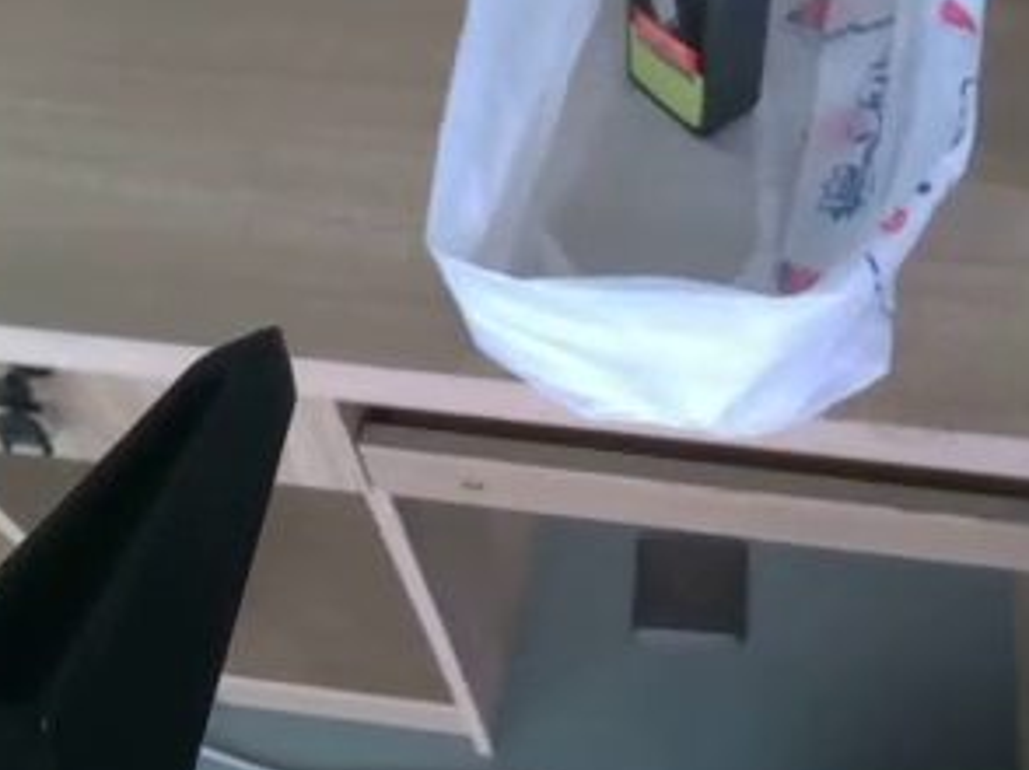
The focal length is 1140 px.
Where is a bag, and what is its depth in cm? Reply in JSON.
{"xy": [610, 218], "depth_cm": 50.2}
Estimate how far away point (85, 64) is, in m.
0.556
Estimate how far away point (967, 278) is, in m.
0.491
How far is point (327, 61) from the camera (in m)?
0.558
